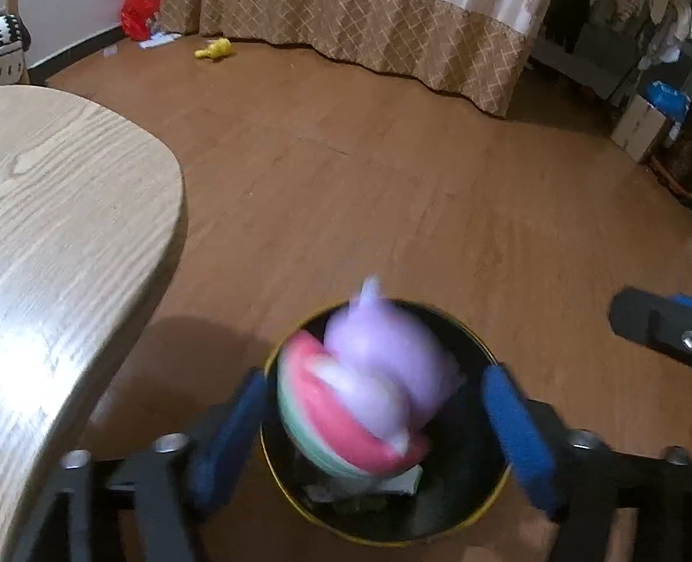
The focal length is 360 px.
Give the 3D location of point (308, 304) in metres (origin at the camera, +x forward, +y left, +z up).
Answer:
(0.654, 0.069, -0.043)

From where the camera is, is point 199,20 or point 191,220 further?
point 199,20

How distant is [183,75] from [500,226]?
131.9cm

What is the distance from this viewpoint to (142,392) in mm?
499

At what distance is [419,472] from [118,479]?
0.441m

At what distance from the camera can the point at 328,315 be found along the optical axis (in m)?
0.343

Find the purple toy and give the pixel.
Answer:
[366, 383]

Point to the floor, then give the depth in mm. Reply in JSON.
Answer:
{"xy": [430, 180], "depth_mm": 954}

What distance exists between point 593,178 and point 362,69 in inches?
45.03

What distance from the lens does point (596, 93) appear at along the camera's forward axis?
203.5 cm

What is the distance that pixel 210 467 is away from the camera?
7.6 cm

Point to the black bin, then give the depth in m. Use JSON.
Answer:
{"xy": [279, 476], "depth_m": 0.253}

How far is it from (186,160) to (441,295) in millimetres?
730

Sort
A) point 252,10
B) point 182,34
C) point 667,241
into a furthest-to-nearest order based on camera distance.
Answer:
point 182,34, point 252,10, point 667,241

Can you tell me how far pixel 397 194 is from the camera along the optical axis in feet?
2.919

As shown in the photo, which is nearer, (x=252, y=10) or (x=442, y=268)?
(x=442, y=268)

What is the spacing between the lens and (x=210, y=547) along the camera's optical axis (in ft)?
1.249

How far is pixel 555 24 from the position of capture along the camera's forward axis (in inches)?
55.98

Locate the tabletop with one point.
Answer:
(11, 279)

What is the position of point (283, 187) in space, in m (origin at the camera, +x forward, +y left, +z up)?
(0.836, 0.154, 0.225)

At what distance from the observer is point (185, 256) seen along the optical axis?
67.1 centimetres
